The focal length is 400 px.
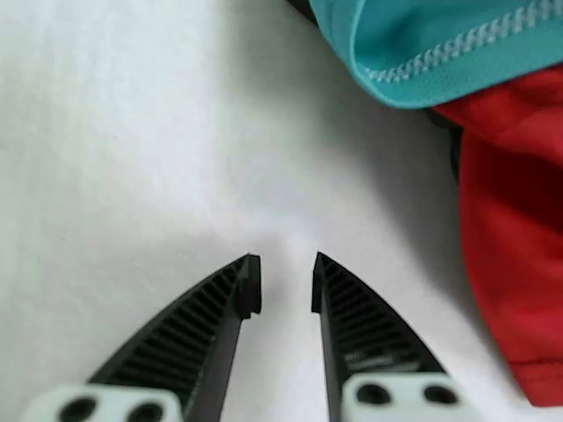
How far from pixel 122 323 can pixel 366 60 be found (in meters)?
0.117

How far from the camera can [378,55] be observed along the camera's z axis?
106mm

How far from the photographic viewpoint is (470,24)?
0.300 ft

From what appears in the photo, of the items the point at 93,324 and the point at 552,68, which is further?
the point at 93,324

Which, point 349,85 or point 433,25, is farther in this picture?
point 349,85

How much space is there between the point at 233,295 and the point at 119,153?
0.077 meters

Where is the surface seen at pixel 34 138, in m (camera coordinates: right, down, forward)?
(-0.092, -0.027, 0.149)

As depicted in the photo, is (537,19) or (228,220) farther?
(228,220)

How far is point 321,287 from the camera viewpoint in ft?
0.368

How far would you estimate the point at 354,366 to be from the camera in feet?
0.268

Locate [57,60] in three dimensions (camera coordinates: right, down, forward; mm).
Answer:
(-87, -58, 154)

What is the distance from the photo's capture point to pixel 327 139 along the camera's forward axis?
15.0 cm

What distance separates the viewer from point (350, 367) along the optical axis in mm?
82

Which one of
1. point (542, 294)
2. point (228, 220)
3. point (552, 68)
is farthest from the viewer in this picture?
point (228, 220)

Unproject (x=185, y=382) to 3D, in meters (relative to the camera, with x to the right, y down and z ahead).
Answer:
(-0.019, 0.035, 0.081)

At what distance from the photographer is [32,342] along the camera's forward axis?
139 mm

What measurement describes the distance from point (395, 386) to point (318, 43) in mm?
128

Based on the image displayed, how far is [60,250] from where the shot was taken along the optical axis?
143 mm

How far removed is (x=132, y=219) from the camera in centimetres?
14.5

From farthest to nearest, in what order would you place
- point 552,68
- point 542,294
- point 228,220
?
point 228,220 → point 542,294 → point 552,68

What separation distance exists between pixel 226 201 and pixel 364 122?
6.0cm

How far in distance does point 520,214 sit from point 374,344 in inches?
2.13

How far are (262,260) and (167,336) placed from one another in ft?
0.181
